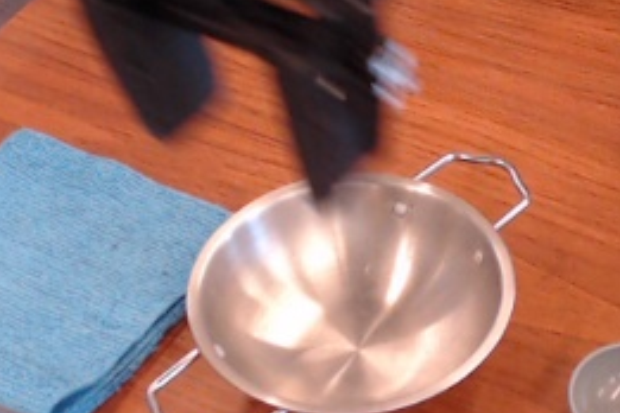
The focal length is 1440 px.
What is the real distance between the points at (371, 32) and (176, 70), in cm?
8.2
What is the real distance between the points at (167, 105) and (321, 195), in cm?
5.6
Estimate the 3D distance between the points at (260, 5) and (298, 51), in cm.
2.6
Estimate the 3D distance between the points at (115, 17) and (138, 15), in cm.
0.8
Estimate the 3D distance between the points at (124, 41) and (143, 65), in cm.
1.0
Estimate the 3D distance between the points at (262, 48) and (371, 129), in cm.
3.5
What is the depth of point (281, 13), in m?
0.339
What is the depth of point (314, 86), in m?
0.323
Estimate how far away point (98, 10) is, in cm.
35.6
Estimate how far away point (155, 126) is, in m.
0.382
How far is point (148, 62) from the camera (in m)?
0.369
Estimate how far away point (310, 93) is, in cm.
32.5
